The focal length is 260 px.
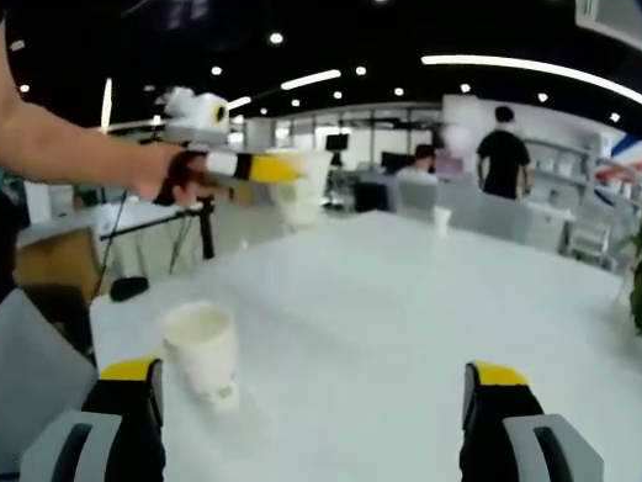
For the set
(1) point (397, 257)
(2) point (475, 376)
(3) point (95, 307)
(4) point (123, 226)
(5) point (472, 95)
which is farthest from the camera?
(5) point (472, 95)

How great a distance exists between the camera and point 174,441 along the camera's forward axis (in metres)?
0.174

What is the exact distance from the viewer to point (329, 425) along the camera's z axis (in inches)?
8.70

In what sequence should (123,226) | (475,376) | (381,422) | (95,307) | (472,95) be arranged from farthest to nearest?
(472,95), (123,226), (95,307), (381,422), (475,376)

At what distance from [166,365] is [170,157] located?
0.273m

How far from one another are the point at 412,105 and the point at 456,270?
539.3 cm

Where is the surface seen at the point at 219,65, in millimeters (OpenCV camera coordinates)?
(-1710, -3065, 3531)

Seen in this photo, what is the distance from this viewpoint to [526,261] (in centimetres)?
65.4

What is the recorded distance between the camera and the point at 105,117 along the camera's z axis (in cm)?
388.8

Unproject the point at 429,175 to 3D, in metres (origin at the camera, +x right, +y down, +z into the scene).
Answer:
(0.946, -0.572, 2.088)

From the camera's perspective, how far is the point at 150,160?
253 millimetres

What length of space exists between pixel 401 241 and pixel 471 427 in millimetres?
789

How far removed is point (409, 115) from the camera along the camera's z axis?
16.342 feet

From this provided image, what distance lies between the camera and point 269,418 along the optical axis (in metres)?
0.226

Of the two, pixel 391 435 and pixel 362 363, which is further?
pixel 362 363

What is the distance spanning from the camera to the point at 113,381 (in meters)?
0.066

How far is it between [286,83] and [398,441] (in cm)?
527.0

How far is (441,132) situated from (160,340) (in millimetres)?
3355

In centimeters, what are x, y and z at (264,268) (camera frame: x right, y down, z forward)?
(-13.4, 6.4, 60.5)

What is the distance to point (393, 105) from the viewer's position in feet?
16.597

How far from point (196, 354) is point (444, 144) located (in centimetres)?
330.7

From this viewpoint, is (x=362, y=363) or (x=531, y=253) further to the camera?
(x=531, y=253)

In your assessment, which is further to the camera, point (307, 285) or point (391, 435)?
point (307, 285)
